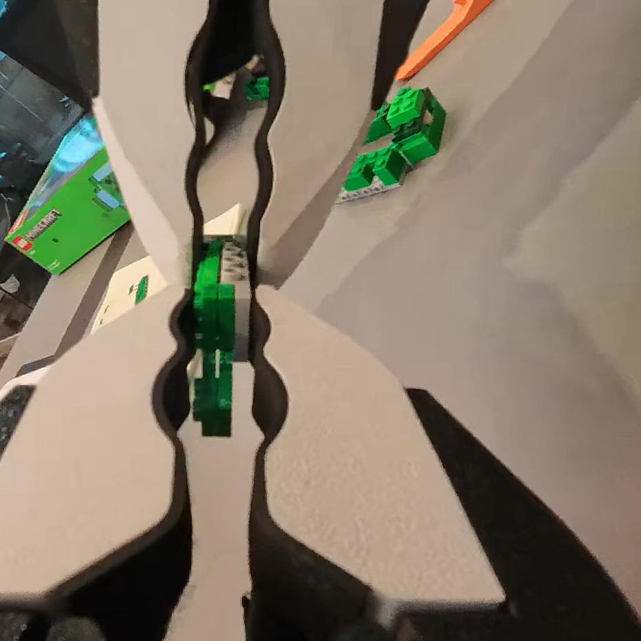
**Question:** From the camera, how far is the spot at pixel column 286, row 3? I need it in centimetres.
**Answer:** Relative to the camera, the spot at pixel column 286, row 3 sits at a depth of 12.8 cm.

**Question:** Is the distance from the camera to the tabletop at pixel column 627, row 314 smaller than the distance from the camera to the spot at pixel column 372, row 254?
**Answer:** yes

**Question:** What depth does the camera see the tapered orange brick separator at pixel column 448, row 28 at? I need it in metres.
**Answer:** The tapered orange brick separator at pixel column 448, row 28 is at a depth of 0.363 m.

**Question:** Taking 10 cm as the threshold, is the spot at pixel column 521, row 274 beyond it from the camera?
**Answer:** yes

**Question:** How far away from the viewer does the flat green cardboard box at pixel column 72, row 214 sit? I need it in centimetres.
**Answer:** The flat green cardboard box at pixel column 72, row 214 is at a depth of 57.5 cm.

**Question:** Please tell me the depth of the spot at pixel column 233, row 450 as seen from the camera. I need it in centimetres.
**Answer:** The spot at pixel column 233, row 450 appears at a camera distance of 27.8 cm.

